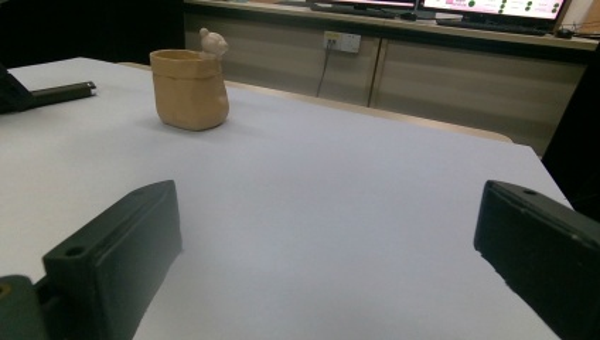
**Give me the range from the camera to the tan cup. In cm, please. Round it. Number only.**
33

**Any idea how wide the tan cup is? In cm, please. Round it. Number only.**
8

